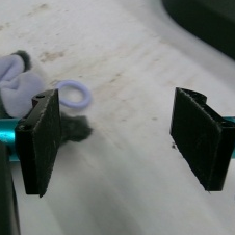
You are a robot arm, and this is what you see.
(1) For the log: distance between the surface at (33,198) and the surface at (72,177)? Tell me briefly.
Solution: Just about 2.6cm.
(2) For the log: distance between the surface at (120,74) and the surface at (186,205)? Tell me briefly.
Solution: Just about 10.6cm.
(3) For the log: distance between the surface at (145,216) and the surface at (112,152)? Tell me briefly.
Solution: Just about 4.3cm.
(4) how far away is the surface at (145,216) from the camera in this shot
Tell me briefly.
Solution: 13.0cm.
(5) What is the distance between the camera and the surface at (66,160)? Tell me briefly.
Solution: Somewhere near 14.6cm.
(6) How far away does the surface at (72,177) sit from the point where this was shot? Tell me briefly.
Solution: Roughly 14.1cm from the viewpoint.
